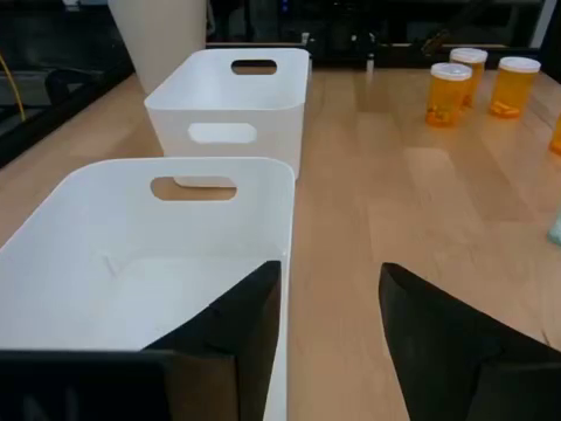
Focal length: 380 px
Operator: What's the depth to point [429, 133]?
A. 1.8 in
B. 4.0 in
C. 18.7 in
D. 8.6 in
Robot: C
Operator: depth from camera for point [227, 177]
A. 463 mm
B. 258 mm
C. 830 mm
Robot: B
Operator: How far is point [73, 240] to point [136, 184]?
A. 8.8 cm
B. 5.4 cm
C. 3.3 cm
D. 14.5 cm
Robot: B
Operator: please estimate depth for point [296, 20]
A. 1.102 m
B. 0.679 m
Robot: B
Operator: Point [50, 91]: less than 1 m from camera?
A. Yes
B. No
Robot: A
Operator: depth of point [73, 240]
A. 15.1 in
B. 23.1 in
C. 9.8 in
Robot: C
